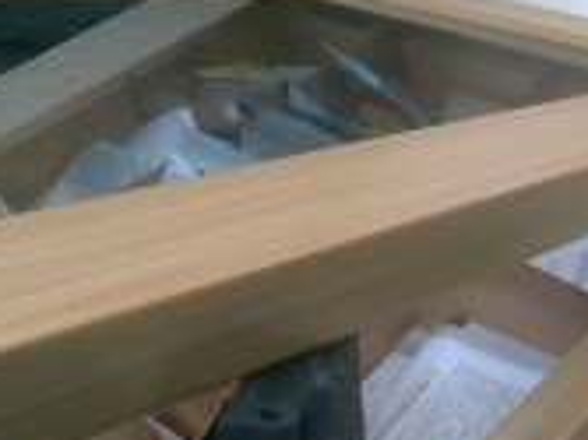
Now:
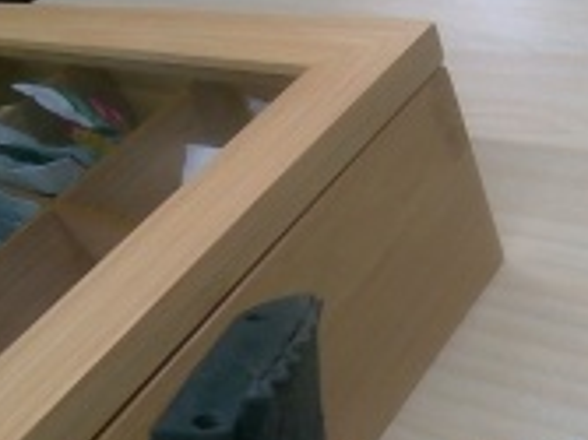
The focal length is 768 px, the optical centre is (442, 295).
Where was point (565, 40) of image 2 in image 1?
out of view
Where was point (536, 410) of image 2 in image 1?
out of view
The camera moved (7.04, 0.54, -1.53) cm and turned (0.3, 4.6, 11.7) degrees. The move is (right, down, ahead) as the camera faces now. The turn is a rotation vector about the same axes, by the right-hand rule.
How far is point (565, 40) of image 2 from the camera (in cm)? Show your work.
In image 1: out of view, so can't triangulate
Depth ~ 33.8 cm
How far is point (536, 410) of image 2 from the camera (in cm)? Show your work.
In image 1: out of view, so can't triangulate
Depth ~ 21.1 cm
